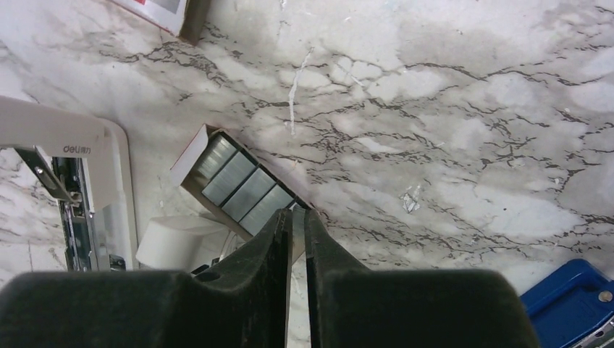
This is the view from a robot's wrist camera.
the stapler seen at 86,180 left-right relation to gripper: left
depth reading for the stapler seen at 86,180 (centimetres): 15
